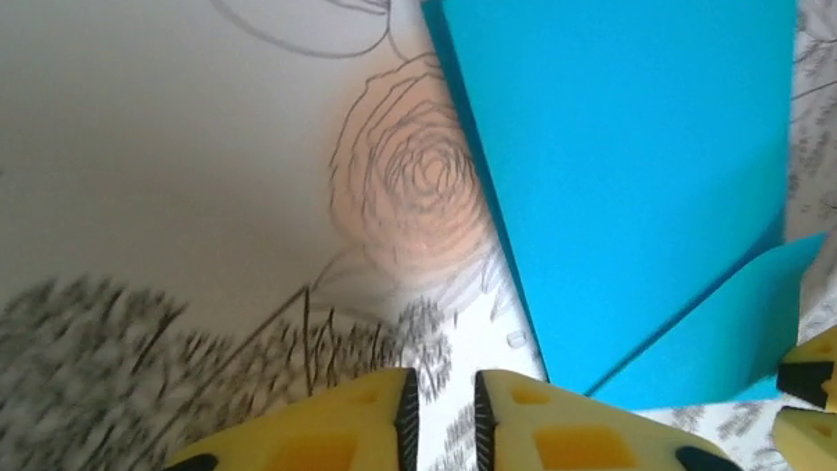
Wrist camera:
Q: You're looking through the wrist camera. How would you move to aim straight at the paper located at column 626, row 125, in millimeters?
A: 38 right, 35 up
